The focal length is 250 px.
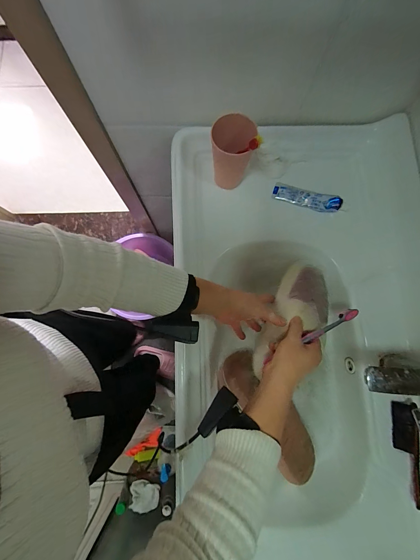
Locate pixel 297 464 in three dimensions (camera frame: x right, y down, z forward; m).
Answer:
(0.169, 0.357, 0.479)

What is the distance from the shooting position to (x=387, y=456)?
0.440m

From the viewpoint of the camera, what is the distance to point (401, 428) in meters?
0.440

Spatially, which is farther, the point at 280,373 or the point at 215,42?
the point at 215,42

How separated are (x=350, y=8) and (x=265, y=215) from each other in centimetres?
32.5

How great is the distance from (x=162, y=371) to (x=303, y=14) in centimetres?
112.7

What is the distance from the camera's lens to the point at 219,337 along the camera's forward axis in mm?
559

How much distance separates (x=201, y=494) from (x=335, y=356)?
411 mm

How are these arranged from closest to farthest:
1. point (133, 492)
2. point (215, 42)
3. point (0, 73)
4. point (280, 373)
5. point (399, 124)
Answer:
point (280, 373) → point (215, 42) → point (399, 124) → point (133, 492) → point (0, 73)

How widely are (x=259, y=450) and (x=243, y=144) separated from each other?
1.505 ft

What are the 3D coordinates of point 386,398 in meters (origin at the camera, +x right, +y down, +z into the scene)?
(0.333, 0.223, 0.467)

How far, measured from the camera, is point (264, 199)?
0.542 m

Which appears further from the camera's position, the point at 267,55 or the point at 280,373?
the point at 267,55

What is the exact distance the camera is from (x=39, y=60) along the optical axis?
0.410 m

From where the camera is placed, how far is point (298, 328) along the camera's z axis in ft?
1.385

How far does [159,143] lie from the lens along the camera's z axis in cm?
61.2

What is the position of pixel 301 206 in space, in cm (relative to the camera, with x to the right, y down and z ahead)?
(19.6, -15.9, 53.3)

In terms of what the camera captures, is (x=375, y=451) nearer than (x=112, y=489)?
Yes

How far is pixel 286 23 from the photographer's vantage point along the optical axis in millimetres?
373

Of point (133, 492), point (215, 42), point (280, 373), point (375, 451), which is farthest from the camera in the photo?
point (133, 492)

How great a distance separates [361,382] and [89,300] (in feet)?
1.745

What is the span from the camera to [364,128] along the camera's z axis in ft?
1.707

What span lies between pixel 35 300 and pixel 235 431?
0.270 meters
